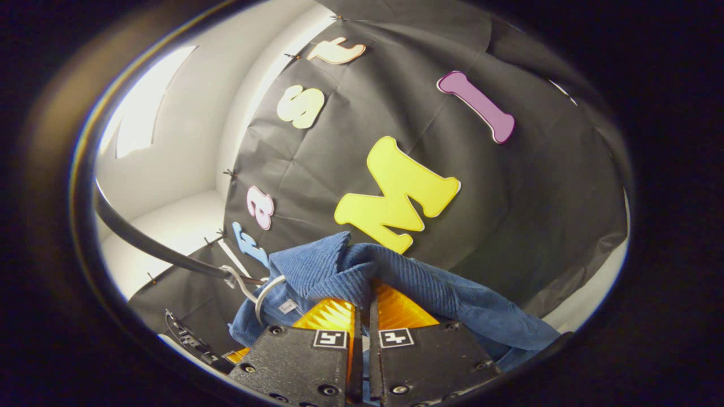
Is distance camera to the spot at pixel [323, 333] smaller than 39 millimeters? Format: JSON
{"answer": false}
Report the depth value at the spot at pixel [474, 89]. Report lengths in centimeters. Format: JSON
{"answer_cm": 34.7}
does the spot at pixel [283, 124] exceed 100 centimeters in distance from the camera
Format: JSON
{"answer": false}
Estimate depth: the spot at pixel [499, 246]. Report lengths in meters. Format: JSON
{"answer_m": 0.436}
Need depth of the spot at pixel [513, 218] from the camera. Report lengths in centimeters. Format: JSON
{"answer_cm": 40.6}
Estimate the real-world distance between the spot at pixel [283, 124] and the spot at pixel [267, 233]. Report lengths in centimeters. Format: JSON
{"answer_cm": 56.7}
